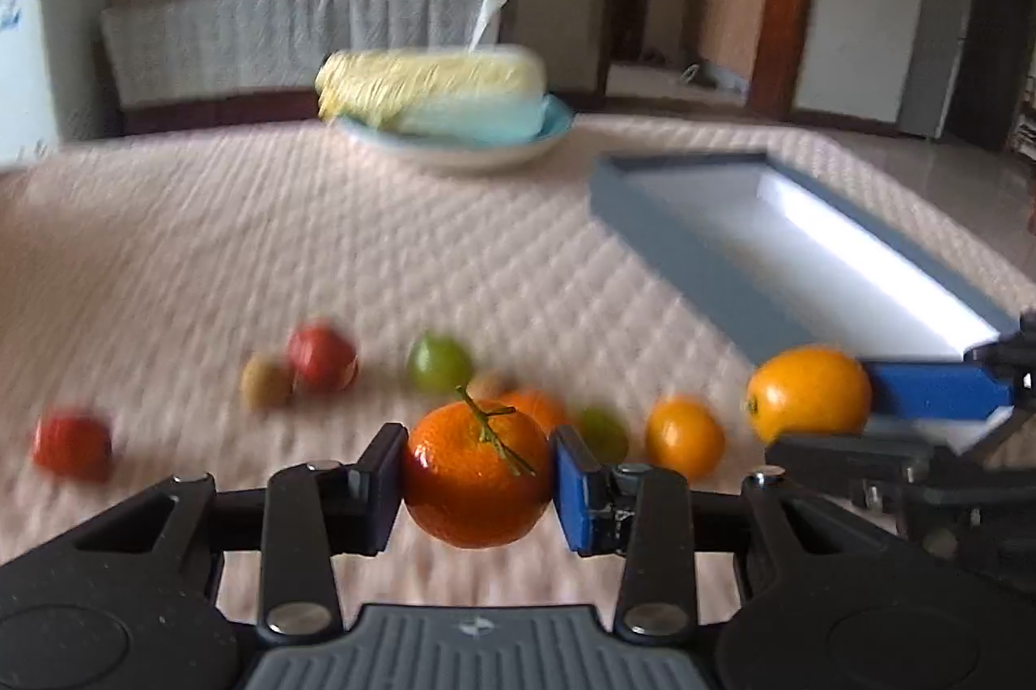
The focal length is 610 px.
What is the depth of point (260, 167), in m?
0.475
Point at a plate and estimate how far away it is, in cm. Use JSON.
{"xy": [429, 154], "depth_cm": 45.2}
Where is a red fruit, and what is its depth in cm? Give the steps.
Pixel: (325, 361)
Endpoints: (287, 357), (356, 357)
Size in pixels = 356 - 287 = 69 px
Physical size ≈ 3.0 cm
Depth = focal length · physical size / size in pixels = 610 · 3.0 / 69 = 26.5 cm
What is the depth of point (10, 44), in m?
1.199
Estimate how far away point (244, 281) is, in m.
0.331
